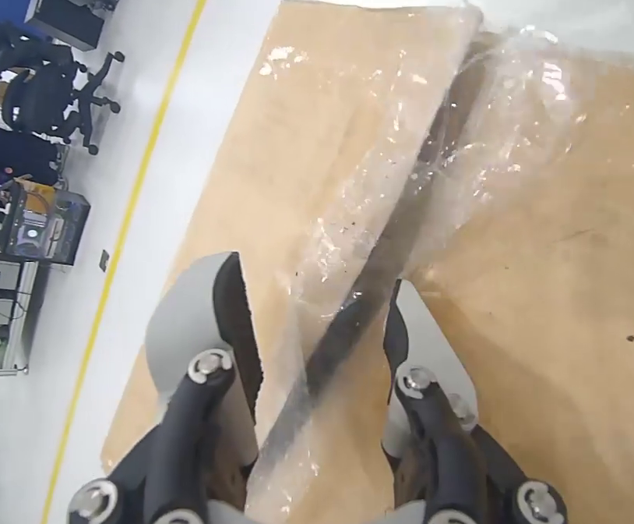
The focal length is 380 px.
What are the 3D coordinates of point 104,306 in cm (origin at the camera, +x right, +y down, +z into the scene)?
(-124.6, 25.6, 215.3)

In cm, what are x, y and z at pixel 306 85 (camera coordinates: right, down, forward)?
(-0.5, -8.1, 17.6)

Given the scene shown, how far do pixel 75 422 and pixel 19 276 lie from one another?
1.289m

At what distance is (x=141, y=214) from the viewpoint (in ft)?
6.588

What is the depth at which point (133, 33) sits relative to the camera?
2474 mm

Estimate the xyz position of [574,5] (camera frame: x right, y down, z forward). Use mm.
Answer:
(178, -178, 254)

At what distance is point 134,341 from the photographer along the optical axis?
187.2 cm

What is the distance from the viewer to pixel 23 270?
2.766 metres

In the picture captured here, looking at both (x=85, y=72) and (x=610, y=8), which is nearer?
(x=610, y=8)

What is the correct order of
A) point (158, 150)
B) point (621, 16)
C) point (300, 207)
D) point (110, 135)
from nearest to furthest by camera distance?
point (300, 207), point (621, 16), point (158, 150), point (110, 135)

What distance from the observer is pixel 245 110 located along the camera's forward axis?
0.196m

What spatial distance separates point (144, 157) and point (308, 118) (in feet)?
7.206

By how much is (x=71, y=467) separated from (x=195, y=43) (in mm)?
2571

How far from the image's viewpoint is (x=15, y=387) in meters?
3.201

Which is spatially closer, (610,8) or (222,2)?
(610,8)

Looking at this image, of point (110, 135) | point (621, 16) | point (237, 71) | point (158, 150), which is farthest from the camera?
point (110, 135)

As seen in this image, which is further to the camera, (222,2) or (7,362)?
(7,362)

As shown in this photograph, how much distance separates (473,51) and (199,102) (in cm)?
188.9

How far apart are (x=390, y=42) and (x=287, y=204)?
2.96 inches

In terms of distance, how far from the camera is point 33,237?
242.4cm

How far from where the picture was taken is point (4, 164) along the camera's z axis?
107.36 inches

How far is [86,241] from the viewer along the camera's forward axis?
2466 millimetres

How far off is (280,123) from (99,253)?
2.517 meters
